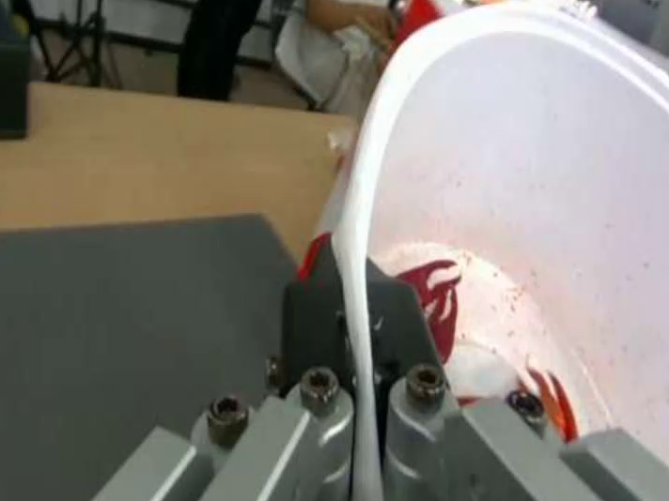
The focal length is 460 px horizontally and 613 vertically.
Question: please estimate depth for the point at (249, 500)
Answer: 2.7 inches

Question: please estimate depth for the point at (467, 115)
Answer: 8.0 inches

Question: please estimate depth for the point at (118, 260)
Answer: 18.3 inches

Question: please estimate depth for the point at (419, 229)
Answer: 8.9 inches

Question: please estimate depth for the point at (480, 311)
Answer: 9.4 inches

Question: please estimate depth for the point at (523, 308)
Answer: 9.5 inches

